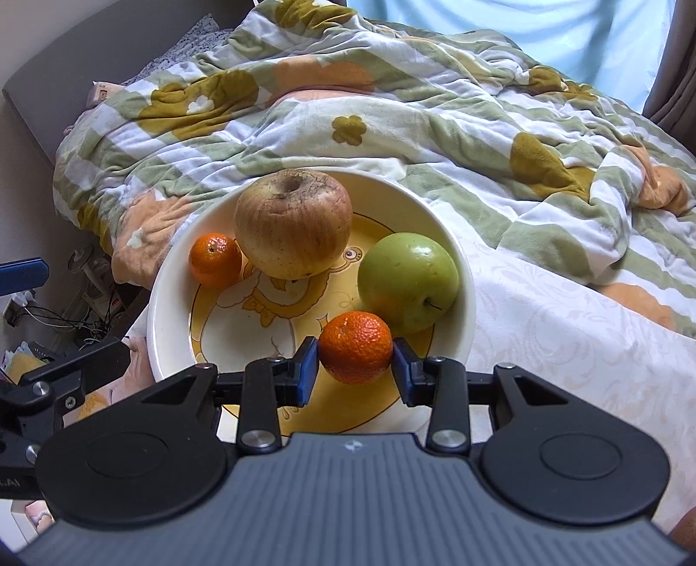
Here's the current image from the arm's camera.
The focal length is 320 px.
how far the spot at pixel x=343, y=162 from the spot at pixel x=625, y=328
(Unit: centimetres) Roughly is fine. Say it as you would aloud. forty-eight centimetres
Tell me the distance from the camera to the spot at pixel x=343, y=162. (Unit: centimetres) Roughly is fine. Say it as you would aloud. fifty-four centimetres
So how far away from us is the spot at pixel x=625, y=328 in this picture? (Unit: centimetres) Roughly is fine. Say it as you would aloud. eighteen centimetres
For the spot at pixel x=201, y=345 and the spot at pixel x=490, y=92, which is farther from the camera? the spot at pixel x=490, y=92
